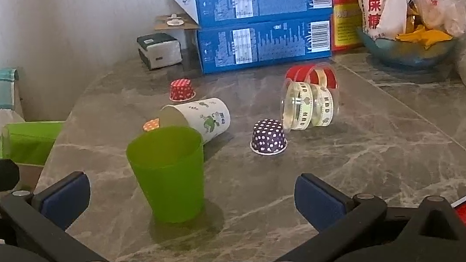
If the only one of the white paper cup @ [207, 115] and the green cup @ [169, 184] left unmoved is the one nearest the lens, is the white paper cup @ [207, 115] left unmoved?
Answer:
no
If the two objects were slid sideways until they lined up along the camera's line of sight, which would block the other from view, the green cup @ [169, 184] or the white paper cup @ [207, 115]?
Answer:
the green cup
